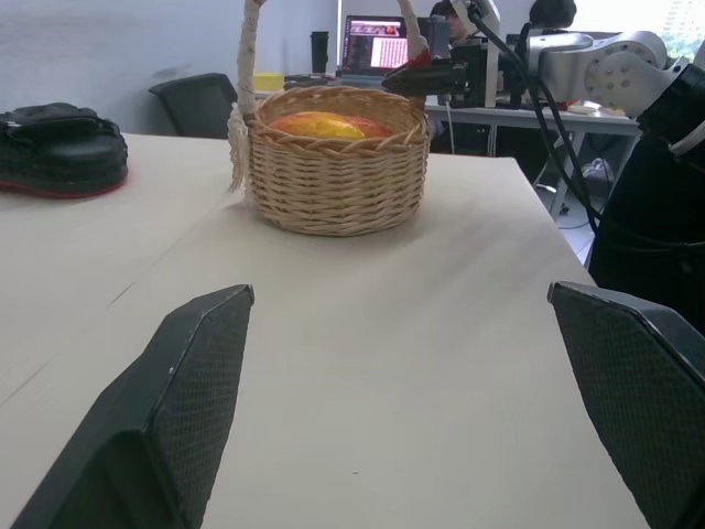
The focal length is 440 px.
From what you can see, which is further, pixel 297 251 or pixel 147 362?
pixel 297 251

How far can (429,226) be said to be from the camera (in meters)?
0.469

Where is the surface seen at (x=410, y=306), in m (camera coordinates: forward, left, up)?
(0.341, -0.047, -0.031)

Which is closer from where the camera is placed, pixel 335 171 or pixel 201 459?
pixel 201 459

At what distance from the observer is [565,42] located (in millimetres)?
374

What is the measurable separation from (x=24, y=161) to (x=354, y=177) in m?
0.375

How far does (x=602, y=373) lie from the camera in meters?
0.081

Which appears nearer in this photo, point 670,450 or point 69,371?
point 670,450

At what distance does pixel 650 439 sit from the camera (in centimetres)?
6.8

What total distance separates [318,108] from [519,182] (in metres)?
0.306

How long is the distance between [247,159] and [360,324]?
8.50 inches

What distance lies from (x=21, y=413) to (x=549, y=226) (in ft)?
1.640

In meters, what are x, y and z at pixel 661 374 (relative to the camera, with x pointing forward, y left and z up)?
(0.065, -0.048, -0.016)

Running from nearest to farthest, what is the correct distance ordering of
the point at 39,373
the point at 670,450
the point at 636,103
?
the point at 670,450 → the point at 39,373 → the point at 636,103

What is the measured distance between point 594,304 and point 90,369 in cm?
28.6

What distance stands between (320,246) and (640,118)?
1.000 ft

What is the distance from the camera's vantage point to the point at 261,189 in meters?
0.430

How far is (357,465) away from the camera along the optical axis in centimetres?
21.9

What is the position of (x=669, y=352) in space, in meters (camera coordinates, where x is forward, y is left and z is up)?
(0.064, -0.048, -0.013)

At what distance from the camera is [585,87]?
375 mm

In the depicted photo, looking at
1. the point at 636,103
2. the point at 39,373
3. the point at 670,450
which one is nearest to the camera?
the point at 670,450

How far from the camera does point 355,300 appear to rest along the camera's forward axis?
34.4cm

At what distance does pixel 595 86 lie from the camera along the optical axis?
369mm
